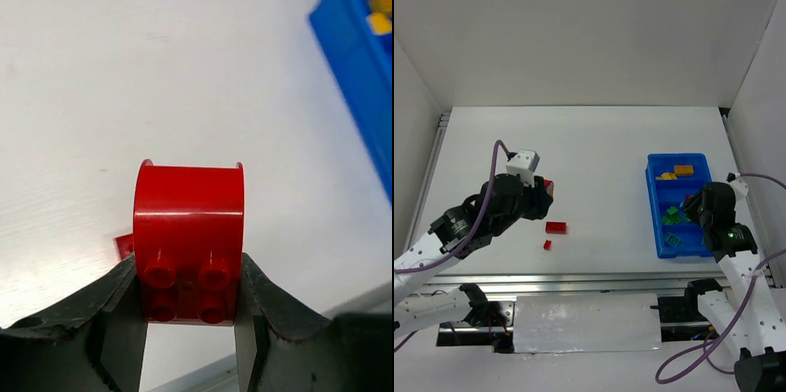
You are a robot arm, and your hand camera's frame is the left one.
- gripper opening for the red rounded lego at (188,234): 3.2 cm
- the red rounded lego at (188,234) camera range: 10.6 cm
